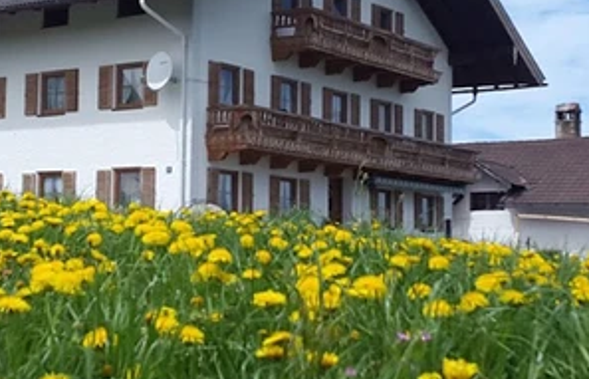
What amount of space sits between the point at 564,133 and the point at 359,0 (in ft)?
81.7

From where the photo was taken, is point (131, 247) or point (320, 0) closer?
point (131, 247)

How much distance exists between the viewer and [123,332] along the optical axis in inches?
120

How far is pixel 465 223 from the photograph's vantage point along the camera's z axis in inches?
1269

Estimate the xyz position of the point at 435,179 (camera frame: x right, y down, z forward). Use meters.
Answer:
(3.73, -0.28, 32.20)

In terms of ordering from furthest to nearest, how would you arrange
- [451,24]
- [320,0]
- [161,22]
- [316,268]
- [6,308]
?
[451,24] → [320,0] → [161,22] → [316,268] → [6,308]

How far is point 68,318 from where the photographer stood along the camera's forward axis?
3375 millimetres

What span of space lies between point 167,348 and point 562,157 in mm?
45557

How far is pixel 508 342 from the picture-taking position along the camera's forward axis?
346 centimetres

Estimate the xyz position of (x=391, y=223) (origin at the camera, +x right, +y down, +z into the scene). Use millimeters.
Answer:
(579, 201, 7245)

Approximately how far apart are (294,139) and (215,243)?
21.1m

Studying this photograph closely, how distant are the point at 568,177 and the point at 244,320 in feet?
143

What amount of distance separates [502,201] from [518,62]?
11.1 meters

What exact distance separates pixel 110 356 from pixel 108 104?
897 inches

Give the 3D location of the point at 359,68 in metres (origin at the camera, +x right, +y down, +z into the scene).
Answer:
(1.61, -3.02, 29.63)

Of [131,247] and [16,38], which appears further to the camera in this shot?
[16,38]

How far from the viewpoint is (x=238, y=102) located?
83.5 feet

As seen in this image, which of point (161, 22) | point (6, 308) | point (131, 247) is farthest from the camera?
point (161, 22)

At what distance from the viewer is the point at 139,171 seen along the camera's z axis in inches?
980

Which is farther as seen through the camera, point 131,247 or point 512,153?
point 512,153

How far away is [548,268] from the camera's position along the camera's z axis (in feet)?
15.2

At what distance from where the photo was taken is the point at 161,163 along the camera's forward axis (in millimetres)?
24485

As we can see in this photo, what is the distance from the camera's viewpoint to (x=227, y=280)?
151 inches
